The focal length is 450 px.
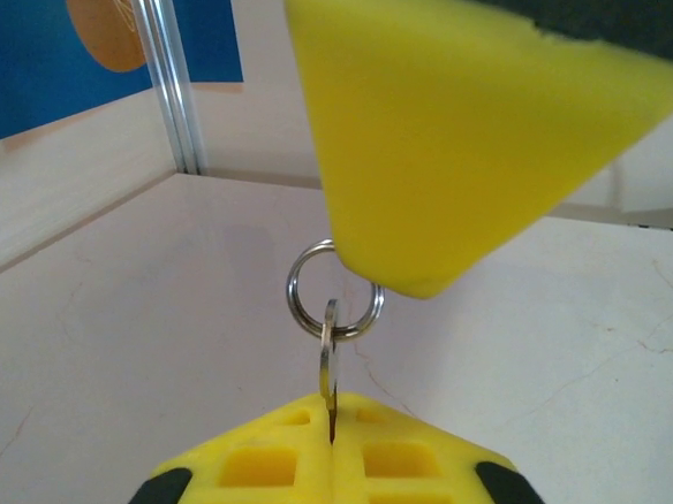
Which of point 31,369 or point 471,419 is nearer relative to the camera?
point 471,419

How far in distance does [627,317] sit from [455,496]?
378 millimetres

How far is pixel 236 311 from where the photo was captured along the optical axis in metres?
0.407

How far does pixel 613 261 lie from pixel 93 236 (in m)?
0.574

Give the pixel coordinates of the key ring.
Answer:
(292, 294)

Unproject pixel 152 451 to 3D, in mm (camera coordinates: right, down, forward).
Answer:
(-119, 129, 288)

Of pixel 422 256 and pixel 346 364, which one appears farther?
pixel 346 364

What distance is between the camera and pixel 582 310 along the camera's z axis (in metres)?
0.376

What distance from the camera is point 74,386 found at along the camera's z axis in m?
0.340

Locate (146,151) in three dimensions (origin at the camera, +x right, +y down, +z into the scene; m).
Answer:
(-0.290, -0.154, 0.684)

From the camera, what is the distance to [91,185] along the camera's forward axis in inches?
23.68

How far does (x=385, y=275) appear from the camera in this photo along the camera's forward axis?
61 mm

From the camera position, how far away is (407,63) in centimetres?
3.8

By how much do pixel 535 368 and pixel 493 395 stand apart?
4.2cm

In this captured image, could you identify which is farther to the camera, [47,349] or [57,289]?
[57,289]

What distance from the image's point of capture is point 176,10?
2.116 feet

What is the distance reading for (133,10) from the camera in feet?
2.065

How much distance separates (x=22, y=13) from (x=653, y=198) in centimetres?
75.5
